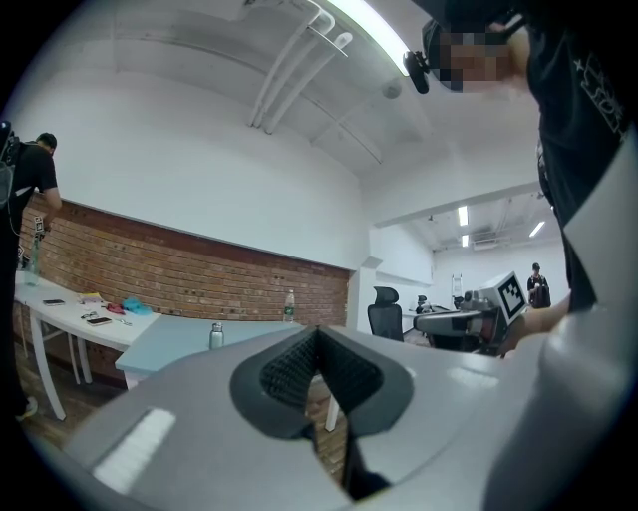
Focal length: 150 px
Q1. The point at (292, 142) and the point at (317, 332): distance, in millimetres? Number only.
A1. 2096

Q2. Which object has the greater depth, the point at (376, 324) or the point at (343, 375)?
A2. point at (376, 324)

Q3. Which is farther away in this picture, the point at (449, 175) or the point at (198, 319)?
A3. point at (449, 175)

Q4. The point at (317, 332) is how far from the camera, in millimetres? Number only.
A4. 103

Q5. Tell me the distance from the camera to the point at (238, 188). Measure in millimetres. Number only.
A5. 1158

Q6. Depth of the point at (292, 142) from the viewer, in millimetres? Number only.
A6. 1580

